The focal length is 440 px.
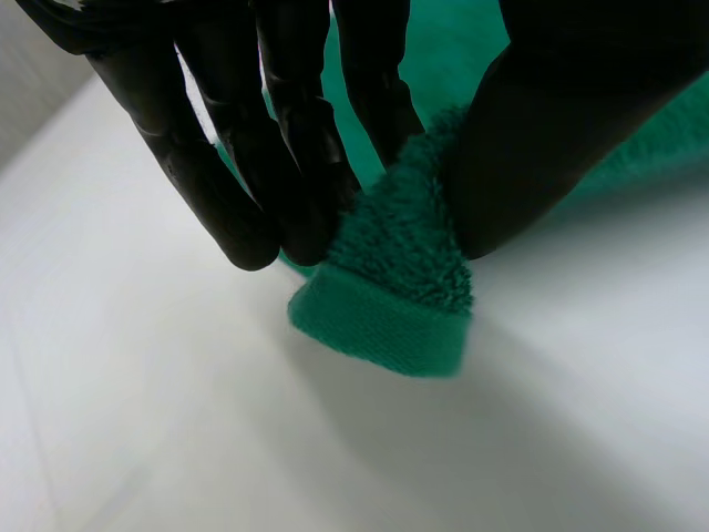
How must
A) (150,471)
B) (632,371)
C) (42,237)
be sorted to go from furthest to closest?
(42,237) > (150,471) > (632,371)

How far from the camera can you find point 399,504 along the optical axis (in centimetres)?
18.8

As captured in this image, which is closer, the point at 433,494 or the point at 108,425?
the point at 433,494

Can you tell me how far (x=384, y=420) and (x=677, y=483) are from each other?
11.3 cm

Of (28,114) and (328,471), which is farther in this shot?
(28,114)

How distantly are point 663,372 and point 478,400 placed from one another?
0.072m

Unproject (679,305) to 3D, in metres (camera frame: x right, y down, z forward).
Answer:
(0.130, 0.014, 0.173)

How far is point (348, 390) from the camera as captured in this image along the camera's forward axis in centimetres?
21.9

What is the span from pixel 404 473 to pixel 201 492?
111 mm

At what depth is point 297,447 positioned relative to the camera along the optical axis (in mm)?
217

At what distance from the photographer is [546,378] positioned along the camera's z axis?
18.4 centimetres

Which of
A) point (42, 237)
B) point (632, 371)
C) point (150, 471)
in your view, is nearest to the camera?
point (632, 371)

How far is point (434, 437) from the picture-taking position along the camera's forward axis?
193 millimetres

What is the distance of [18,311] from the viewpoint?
0.377 meters

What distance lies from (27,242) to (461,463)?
47.3 cm

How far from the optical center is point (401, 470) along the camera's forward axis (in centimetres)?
19.3

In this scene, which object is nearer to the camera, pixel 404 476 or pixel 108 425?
pixel 404 476

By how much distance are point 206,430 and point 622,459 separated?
0.200 m

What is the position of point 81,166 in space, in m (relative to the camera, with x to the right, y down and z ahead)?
(-0.300, -0.113, 0.472)

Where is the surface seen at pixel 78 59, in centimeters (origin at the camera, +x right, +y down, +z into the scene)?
(-37.0, -28.1, 57.5)

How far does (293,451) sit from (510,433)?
10.5 centimetres

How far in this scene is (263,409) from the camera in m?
0.234

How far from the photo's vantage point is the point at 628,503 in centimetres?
15.4
